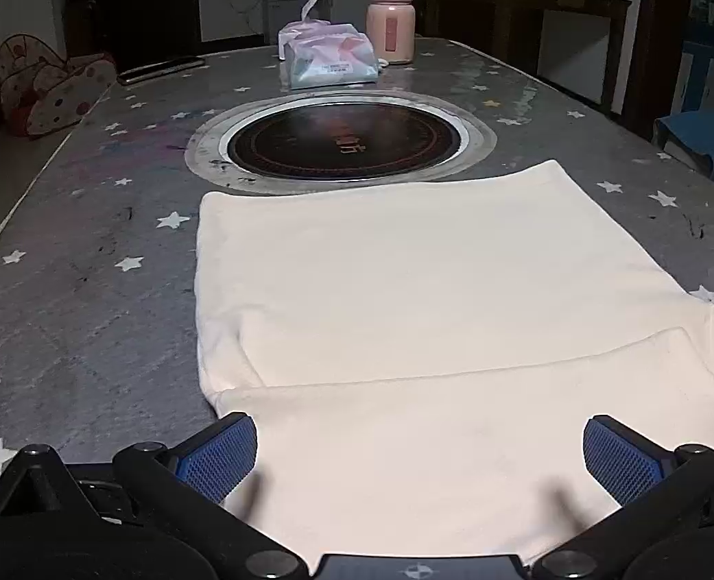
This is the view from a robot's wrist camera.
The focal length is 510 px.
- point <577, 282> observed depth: 11.0 inches
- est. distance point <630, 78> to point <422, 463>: 103.8 inches
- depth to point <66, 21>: 127.2 inches
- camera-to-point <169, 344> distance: 10.1 inches
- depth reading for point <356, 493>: 6.7 inches
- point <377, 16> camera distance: 28.6 inches
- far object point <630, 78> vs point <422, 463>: point <630, 78>
